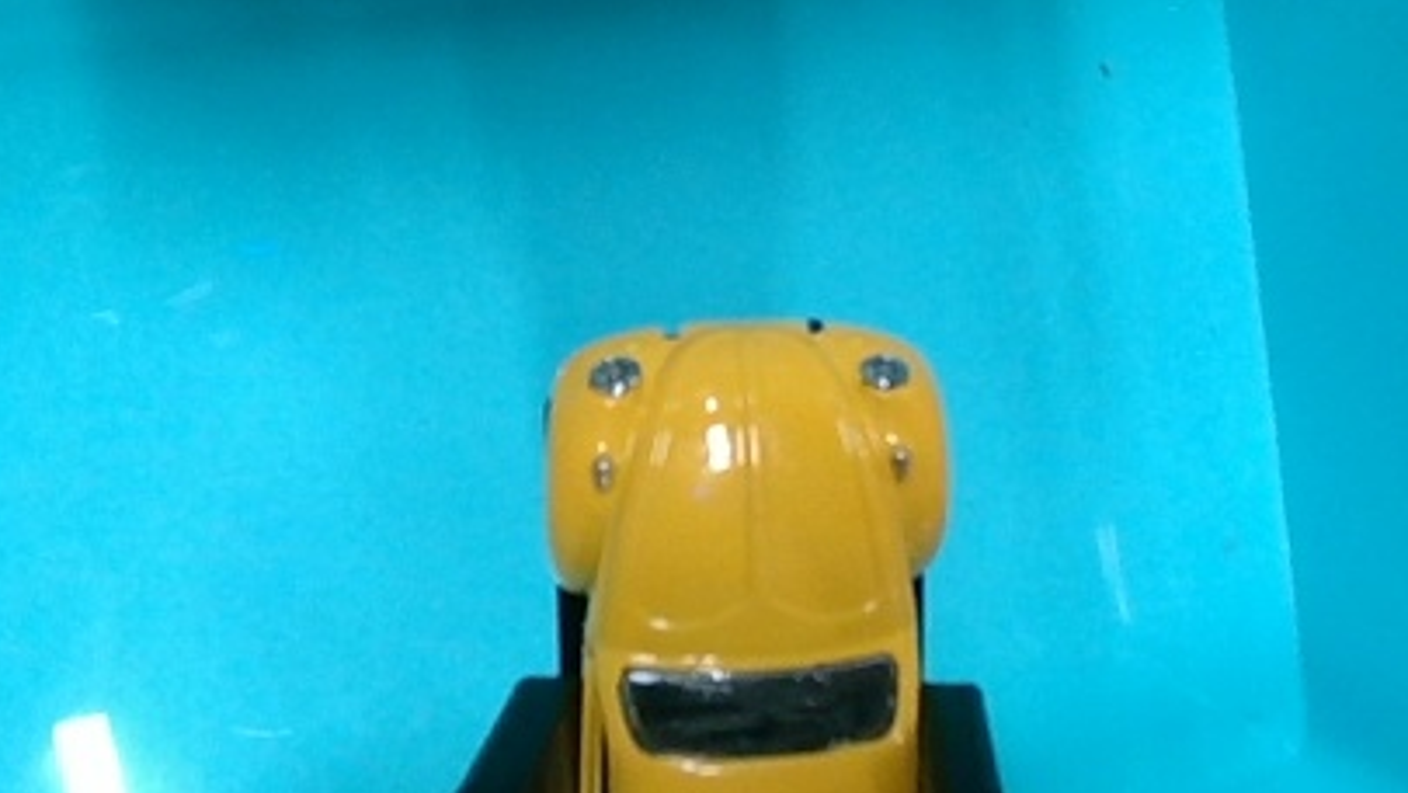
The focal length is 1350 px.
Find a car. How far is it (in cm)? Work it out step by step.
Location: (745, 471)
Opposite edges: (582, 709), (919, 709)
Apparent span = 919 − 582 = 337 px
Real span ≈ 3.7 cm
Distance from the camera = focal length × real span ÷ apparent span = 1350 × 3.7 ÷ 337 = 14.8 cm
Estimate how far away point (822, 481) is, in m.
0.150
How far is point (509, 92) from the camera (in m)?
0.248
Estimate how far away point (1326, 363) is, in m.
0.309
